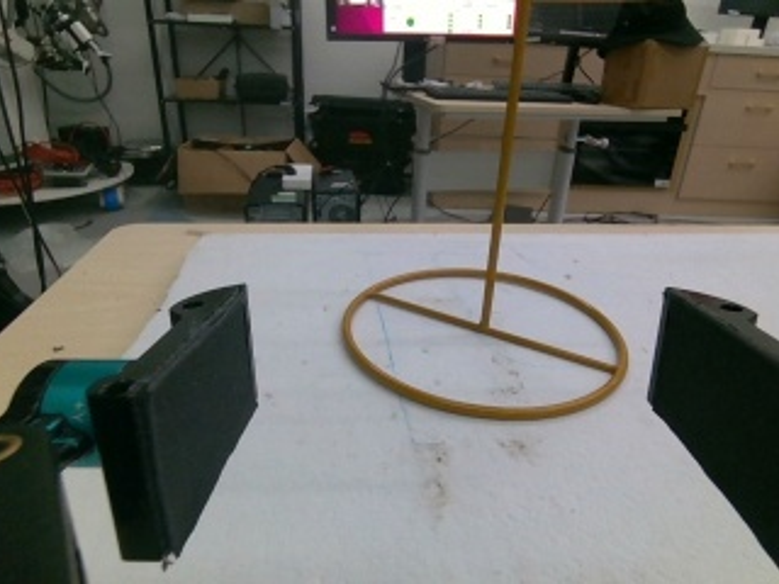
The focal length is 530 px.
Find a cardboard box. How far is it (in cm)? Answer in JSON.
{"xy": [653, 69], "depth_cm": 150.3}
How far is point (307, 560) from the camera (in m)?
0.171
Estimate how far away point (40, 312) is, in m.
0.348
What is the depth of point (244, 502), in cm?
19.2
